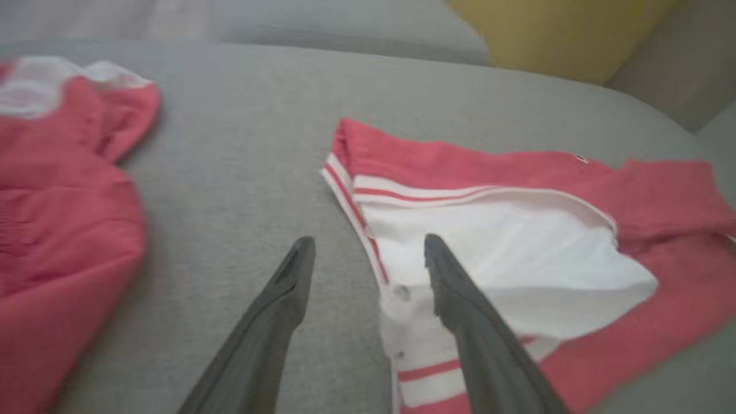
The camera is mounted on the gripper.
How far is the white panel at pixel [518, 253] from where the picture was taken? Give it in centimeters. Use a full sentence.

Relative to the camera, the white panel at pixel [518, 253] sits at a depth of 14.6 cm.

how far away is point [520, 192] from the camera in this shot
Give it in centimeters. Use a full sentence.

The camera sees point [520, 192] at a depth of 16.1 cm.

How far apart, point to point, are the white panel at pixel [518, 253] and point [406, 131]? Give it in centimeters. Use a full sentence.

The white panel at pixel [518, 253] and point [406, 131] are 12.8 cm apart.

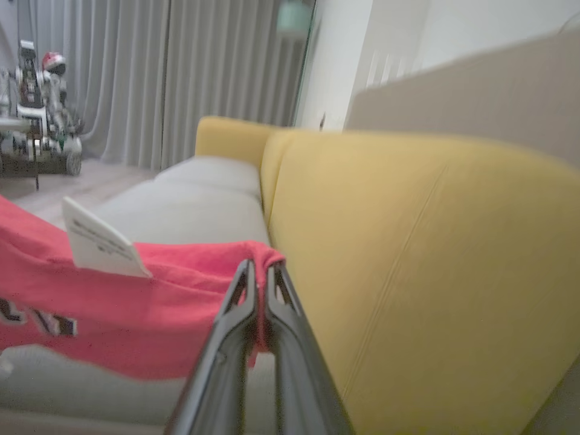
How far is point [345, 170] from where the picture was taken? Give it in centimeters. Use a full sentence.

Relative to the camera, point [345, 170] sits at a depth of 56.9 cm.

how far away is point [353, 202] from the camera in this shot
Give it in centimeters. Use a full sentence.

The camera sees point [353, 202] at a depth of 48.6 cm.

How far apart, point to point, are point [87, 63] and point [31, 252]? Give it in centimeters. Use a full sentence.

Point [87, 63] and point [31, 252] are 390.5 cm apart.

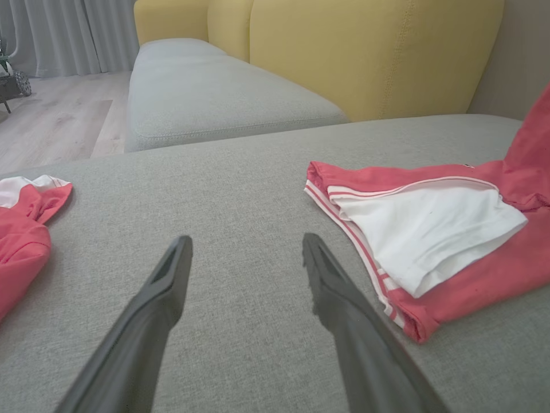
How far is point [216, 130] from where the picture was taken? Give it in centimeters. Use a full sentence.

Relative to the camera, point [216, 130] sits at a depth of 60.8 cm.

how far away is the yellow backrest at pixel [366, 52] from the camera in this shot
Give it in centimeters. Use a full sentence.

The camera sees the yellow backrest at pixel [366, 52] at a depth of 70.9 cm.

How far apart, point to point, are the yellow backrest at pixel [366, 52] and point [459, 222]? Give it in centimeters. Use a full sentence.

The yellow backrest at pixel [366, 52] and point [459, 222] are 62.0 cm apart.

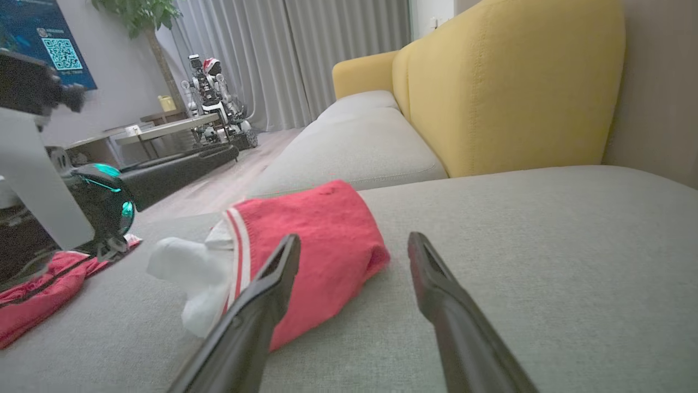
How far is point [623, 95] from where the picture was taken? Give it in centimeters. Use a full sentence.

Relative to the camera, point [623, 95] sits at a depth of 49.7 cm.

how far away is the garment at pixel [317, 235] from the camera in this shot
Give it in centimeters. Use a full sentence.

The camera sees the garment at pixel [317, 235] at a depth of 24.1 cm.

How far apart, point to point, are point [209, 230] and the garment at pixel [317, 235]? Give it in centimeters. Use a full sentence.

Point [209, 230] and the garment at pixel [317, 235] are 30.3 cm apart.

